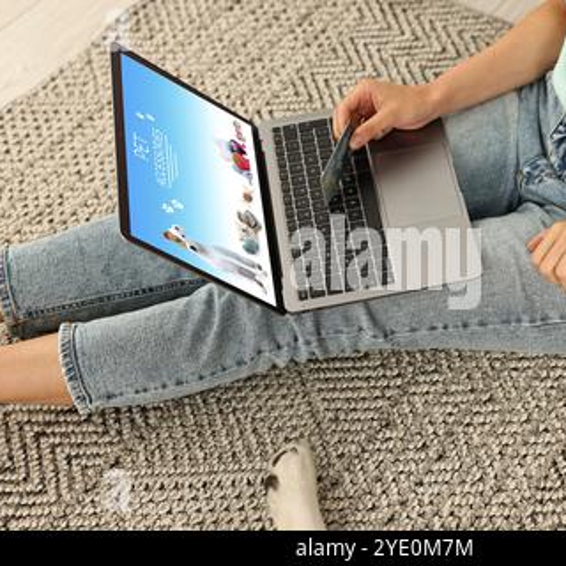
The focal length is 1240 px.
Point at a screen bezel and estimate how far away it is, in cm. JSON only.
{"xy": [126, 179], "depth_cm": 115.2}
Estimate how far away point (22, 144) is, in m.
1.572
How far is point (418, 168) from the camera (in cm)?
129.4
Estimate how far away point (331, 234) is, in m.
1.250
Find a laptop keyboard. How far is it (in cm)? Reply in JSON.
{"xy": [331, 216], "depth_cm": 126.3}
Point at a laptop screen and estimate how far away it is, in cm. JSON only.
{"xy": [193, 181], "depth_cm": 121.8}
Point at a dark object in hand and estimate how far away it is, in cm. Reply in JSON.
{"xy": [336, 165], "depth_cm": 126.0}
